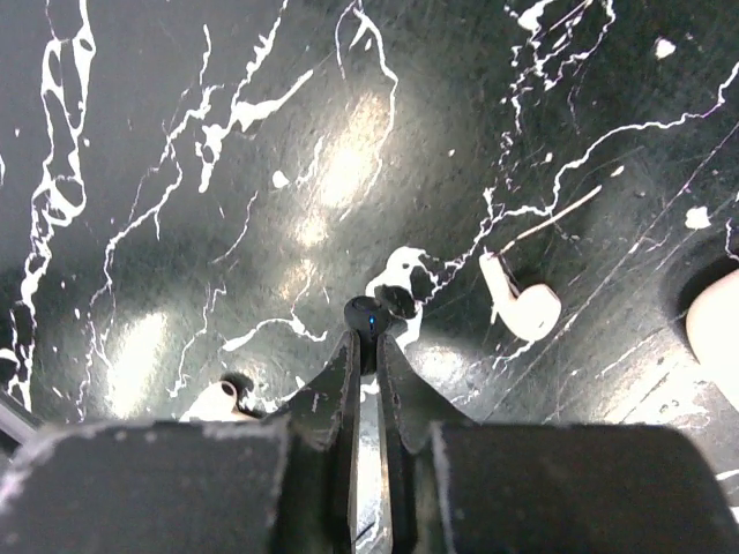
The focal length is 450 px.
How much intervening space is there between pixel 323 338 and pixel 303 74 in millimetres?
98

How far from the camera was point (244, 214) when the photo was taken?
0.177 m

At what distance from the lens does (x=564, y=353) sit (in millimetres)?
154

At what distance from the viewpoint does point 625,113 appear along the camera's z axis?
0.130m

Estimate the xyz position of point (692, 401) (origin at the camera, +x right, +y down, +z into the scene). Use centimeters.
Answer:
(10.4, 3.9, 14.6)

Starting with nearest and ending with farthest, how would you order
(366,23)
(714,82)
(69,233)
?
(714,82) → (366,23) → (69,233)

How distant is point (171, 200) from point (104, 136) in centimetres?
4.0

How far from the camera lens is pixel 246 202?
175mm

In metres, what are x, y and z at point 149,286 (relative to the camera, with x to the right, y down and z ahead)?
(-0.101, 0.002, 0.201)

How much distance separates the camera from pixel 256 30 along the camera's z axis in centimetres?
15.5

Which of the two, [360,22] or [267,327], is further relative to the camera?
[267,327]

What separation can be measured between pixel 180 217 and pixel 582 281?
0.155 metres

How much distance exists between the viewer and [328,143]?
0.159 meters

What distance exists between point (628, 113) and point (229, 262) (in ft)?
0.491

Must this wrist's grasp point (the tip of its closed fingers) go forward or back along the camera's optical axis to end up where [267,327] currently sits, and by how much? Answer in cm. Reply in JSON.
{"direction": "forward", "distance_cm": 3.9}

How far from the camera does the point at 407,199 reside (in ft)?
0.511

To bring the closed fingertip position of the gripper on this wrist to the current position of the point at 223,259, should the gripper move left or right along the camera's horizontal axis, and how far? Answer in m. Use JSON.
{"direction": "left", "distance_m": 0.060}

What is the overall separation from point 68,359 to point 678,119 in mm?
279

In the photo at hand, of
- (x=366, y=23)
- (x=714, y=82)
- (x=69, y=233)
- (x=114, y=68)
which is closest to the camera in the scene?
(x=714, y=82)

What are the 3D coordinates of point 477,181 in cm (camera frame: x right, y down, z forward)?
(3.4, -3.3, 14.7)

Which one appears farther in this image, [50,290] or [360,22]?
[50,290]

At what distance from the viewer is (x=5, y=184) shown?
211 millimetres

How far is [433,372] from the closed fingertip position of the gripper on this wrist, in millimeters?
36

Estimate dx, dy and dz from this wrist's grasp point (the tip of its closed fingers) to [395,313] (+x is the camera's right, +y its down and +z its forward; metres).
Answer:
(0.010, -0.008, 0.020)

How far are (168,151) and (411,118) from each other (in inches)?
3.92

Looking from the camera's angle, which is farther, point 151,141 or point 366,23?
point 151,141

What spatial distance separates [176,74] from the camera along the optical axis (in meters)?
0.169
